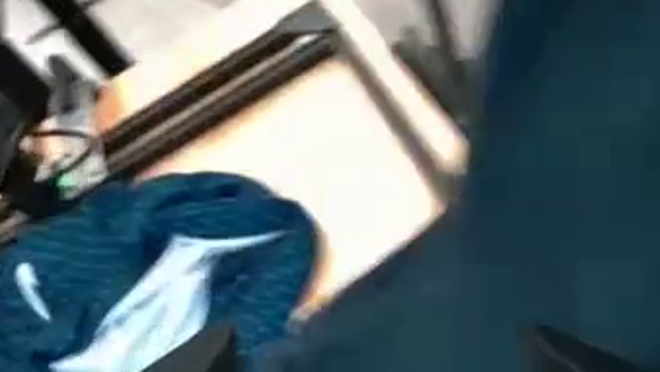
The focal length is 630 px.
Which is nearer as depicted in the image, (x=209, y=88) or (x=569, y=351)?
(x=569, y=351)

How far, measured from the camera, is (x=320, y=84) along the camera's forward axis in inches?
26.60

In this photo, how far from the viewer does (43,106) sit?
0.773m

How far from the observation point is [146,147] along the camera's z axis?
0.707m

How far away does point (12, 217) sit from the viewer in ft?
2.354

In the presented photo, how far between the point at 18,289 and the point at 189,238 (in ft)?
0.654

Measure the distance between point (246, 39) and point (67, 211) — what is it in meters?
0.283

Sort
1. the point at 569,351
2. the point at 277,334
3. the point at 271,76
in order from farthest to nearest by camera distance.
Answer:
the point at 271,76 → the point at 277,334 → the point at 569,351

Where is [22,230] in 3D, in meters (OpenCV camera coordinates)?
(-0.336, 0.049, 0.682)

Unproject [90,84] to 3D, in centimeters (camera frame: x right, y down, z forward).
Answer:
(-28.7, -12.0, 76.6)

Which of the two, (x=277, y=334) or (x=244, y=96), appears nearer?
(x=277, y=334)

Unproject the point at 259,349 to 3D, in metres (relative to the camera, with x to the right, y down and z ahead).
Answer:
(-0.057, 0.132, 0.500)

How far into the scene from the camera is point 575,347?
0.090m

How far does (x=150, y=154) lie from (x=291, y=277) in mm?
273

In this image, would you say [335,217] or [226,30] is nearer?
[335,217]

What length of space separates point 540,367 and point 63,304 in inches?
23.33

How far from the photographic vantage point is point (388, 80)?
2.028ft

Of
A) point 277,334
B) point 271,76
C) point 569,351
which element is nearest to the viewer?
point 569,351

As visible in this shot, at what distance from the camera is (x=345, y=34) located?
673mm

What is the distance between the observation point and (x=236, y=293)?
0.544m

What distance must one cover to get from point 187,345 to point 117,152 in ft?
2.191

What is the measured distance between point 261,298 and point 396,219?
0.437ft

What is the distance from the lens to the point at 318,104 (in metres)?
0.661
